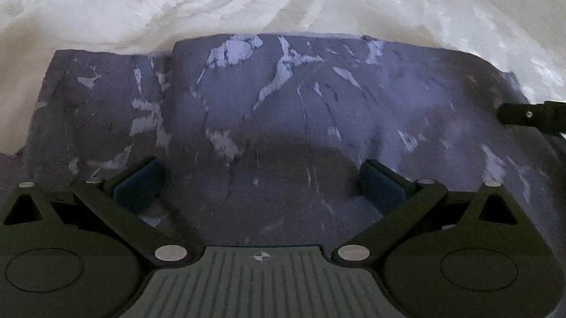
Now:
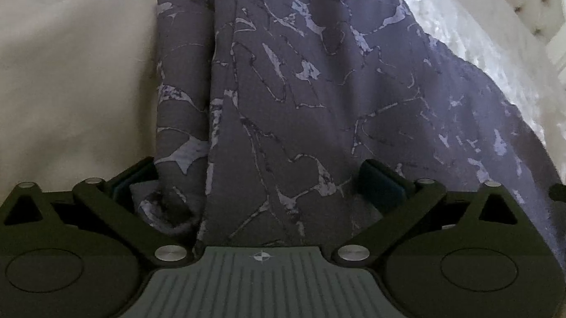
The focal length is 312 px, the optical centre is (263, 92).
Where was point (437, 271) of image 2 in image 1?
on the gripper
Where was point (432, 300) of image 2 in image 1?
on the gripper
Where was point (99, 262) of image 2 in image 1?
on the gripper
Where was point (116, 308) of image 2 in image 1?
on the gripper
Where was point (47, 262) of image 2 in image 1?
on the gripper
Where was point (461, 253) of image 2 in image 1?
on the gripper
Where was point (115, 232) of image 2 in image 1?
on the gripper
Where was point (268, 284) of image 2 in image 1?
on the gripper
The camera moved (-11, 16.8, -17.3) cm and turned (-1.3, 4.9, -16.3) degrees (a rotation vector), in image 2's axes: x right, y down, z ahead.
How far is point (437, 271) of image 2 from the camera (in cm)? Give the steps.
Match in image 1: it moves with the camera, so can't triangulate
Depth ≈ 5.0 cm
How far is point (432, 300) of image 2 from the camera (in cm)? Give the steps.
Match in image 1: it moves with the camera, so can't triangulate
Depth ≈ 4.2 cm
